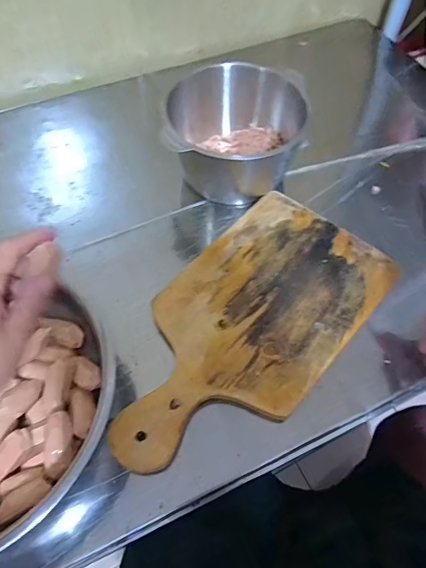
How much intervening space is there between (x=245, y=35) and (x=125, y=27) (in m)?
0.198

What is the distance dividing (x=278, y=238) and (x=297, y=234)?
0.94 inches

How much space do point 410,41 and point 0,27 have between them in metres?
0.696

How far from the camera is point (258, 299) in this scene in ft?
1.514

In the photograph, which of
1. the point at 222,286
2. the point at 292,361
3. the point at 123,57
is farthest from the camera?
the point at 123,57

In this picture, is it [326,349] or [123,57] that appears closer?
[326,349]

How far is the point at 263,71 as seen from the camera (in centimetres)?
50.4

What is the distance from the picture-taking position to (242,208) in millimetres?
578

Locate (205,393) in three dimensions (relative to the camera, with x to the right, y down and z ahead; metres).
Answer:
(-0.007, 0.103, 0.404)

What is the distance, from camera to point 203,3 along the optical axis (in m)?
0.669

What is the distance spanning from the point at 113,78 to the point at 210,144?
22.6 cm

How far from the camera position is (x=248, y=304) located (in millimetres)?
459

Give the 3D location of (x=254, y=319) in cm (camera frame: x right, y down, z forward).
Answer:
(4.4, 3.8, 45.1)

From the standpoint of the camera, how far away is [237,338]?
1.437ft

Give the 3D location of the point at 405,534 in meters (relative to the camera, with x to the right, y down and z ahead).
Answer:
(0.212, 0.275, 0.471)

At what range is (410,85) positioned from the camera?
749 mm

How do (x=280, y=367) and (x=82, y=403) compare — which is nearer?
(x=82, y=403)

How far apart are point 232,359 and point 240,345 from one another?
0.018m

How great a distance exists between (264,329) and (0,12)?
0.520 m

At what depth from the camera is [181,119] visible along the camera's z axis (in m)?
0.514

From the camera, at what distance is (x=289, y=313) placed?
17.66 inches

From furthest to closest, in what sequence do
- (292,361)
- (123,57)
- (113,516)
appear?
1. (123,57)
2. (292,361)
3. (113,516)

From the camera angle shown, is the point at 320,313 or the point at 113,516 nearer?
the point at 113,516
